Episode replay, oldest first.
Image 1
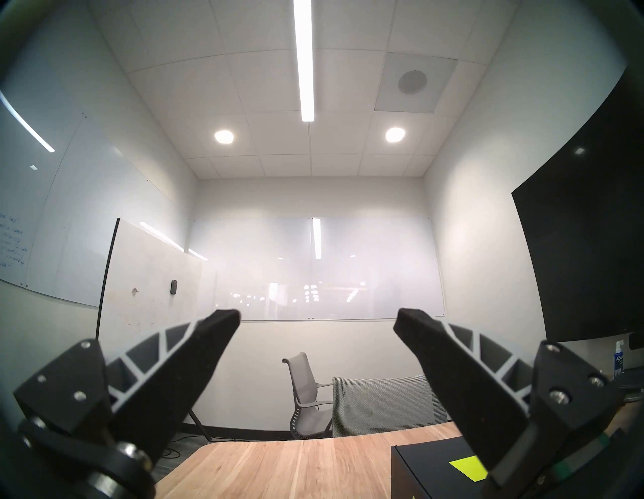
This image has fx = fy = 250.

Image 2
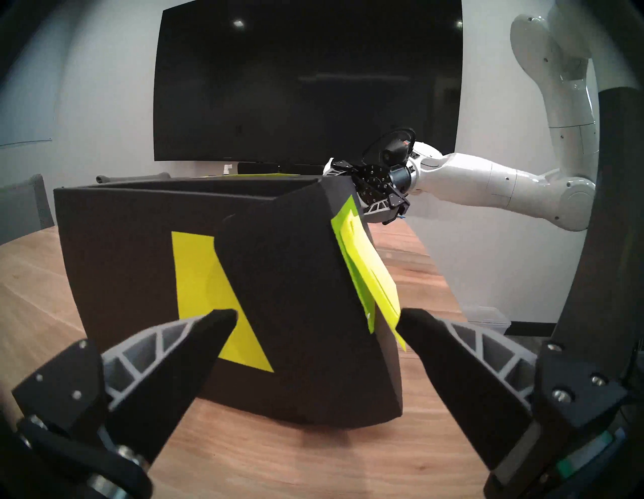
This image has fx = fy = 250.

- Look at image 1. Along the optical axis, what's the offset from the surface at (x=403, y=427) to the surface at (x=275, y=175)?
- The surface at (x=275, y=175) sits 2.29 m further back.
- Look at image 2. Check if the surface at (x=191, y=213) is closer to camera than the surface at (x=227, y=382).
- Yes
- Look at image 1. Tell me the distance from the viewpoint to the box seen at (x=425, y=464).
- 0.30 m from the camera.
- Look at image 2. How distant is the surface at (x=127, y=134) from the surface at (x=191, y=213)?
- I'd say 1.96 m.
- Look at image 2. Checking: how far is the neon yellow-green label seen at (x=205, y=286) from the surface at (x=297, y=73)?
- About 1.30 m.
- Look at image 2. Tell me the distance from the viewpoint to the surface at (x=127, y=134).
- It's about 1.44 m away.
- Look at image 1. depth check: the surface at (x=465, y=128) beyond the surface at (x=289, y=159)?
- No
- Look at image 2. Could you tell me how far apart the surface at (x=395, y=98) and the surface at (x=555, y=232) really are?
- Estimated: 1.17 m.
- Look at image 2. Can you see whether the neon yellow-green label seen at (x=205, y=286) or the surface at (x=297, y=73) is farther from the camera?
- It's the surface at (x=297, y=73).
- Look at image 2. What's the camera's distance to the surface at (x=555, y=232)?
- Approximately 1.20 m.
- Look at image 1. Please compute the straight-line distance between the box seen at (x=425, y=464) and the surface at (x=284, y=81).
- roughly 2.37 m
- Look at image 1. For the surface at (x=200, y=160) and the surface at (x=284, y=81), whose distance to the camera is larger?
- The surface at (x=200, y=160) sits farther back.
